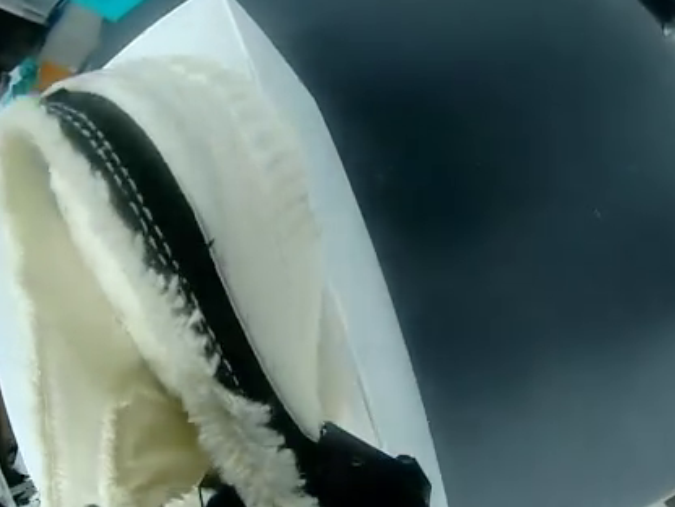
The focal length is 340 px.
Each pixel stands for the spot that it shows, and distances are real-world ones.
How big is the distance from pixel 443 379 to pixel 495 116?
0.192 meters

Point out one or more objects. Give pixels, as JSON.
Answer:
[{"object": "shoe", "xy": [143, 311]}]

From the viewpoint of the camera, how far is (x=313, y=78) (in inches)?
10.20

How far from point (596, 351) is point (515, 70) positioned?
21.8cm

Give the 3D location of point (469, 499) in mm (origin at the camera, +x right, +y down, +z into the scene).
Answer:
(105, 181, 197)

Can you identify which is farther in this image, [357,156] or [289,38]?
[289,38]

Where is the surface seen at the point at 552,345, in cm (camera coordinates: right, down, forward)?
(14.9, 5.7, 19.7)

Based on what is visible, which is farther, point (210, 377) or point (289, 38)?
point (289, 38)

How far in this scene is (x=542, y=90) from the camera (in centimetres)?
21.1

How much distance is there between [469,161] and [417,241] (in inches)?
2.72

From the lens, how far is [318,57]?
0.260 metres

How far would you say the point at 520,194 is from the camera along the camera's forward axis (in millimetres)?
212

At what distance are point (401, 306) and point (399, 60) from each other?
19.2cm

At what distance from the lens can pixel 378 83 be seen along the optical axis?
0.244 meters

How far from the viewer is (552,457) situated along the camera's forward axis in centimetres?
18.5

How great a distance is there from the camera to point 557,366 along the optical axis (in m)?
0.194

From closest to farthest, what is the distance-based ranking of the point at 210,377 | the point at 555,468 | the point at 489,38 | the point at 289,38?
the point at 210,377 → the point at 555,468 → the point at 489,38 → the point at 289,38

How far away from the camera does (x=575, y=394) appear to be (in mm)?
187
